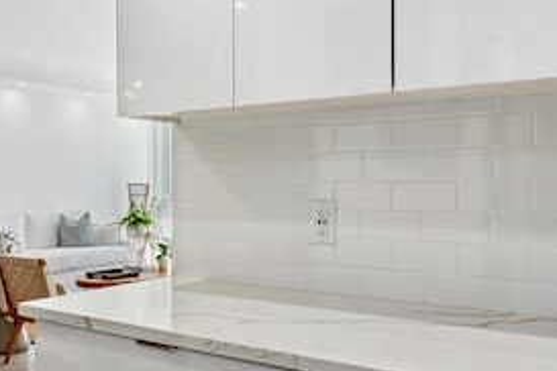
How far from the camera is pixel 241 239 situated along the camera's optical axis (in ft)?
6.70

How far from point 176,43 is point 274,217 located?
590mm

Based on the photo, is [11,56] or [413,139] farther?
[11,56]

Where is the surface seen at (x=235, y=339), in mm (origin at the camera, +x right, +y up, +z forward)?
(-93, -313, 1331)

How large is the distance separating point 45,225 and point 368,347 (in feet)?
21.3

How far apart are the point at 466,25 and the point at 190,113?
2.53 feet

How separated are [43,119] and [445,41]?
699 centimetres

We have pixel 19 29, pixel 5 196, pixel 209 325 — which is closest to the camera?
pixel 209 325

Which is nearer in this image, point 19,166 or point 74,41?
point 74,41

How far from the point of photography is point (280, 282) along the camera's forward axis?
1.97 m

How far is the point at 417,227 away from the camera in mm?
1795

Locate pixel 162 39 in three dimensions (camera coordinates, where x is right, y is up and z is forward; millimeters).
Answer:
(-336, 417, 1829)

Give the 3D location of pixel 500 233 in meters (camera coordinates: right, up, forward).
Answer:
(0.51, -0.12, 1.71)

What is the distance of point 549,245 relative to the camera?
65.2 inches

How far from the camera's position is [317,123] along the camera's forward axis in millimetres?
1929

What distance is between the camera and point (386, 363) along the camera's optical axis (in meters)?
1.21

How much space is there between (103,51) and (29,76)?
129 centimetres

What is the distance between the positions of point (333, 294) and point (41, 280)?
8.74ft

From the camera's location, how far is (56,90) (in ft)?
25.5

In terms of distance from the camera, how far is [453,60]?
4.86 ft

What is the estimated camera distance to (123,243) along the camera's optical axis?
301 inches

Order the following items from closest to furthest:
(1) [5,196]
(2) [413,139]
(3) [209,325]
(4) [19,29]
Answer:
(3) [209,325] < (2) [413,139] < (4) [19,29] < (1) [5,196]

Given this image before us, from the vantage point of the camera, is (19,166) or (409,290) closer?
(409,290)
